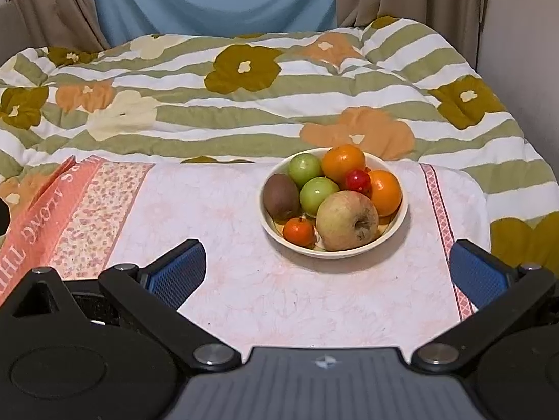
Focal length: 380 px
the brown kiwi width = 1.9 inches.
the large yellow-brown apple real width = 2.9 inches.
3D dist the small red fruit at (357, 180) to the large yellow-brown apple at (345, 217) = 2.4 inches.
